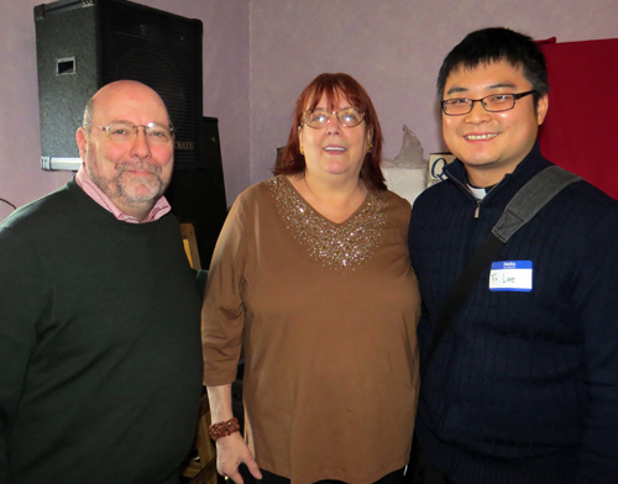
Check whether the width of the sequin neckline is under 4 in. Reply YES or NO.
NO
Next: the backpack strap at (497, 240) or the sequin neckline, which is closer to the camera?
It's the backpack strap.
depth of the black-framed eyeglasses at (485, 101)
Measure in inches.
It's 38.9 in away.
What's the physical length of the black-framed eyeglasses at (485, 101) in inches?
Roughly 6.0 in at its longest.
